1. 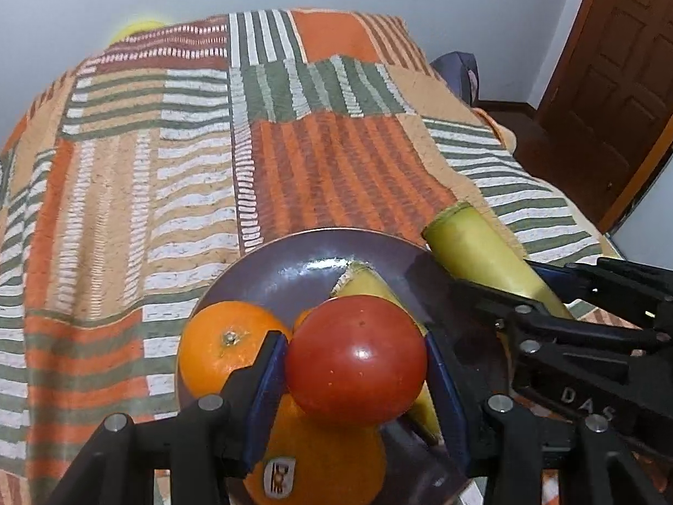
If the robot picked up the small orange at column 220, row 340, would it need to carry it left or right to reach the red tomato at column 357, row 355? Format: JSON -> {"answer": "right"}
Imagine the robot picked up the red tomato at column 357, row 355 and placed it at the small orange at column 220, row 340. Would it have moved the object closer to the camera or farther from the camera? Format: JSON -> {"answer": "farther"}
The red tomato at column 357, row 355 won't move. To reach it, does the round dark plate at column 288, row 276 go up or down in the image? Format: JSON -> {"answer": "down"}
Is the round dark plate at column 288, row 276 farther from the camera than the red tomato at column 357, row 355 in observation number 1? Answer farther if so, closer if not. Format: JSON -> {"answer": "farther"}
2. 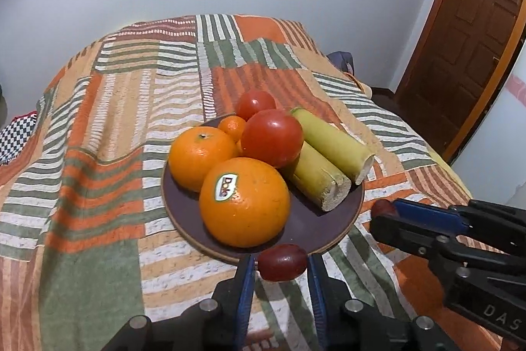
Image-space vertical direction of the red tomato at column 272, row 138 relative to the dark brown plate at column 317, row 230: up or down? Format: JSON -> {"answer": "up"}
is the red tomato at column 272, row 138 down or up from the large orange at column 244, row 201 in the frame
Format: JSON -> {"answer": "up"}
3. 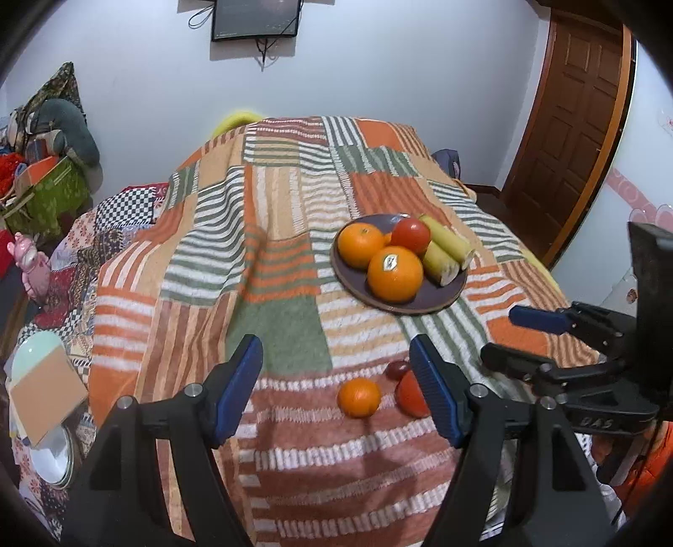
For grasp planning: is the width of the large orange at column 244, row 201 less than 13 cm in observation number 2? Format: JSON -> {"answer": true}
